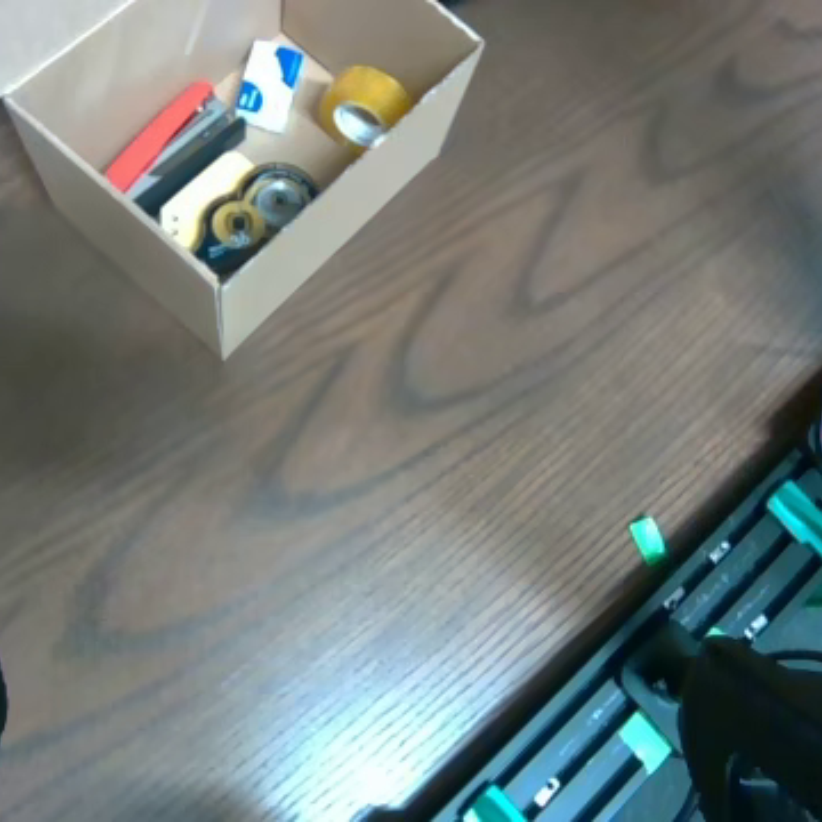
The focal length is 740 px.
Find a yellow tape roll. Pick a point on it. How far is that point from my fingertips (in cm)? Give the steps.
Where the fingertips would meet: pixel (329, 674), depth ≈ 9.5 cm
Yellow tape roll: pixel (368, 101), depth ≈ 41.0 cm
Ahead = object depth − fingertip depth = 41.0 − 9.5 = 31.5 cm
Right of the fingertips ≈ 1.9 cm
Down from the fingertips ≈ -20.6 cm
Straight-line distance = √(ahead² + right² + down²) = √(31.5² + 1.9² + (-20.6)²) = 37.7 cm
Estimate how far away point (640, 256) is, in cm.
46.3
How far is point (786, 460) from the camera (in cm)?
41.9
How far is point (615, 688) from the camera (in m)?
0.372
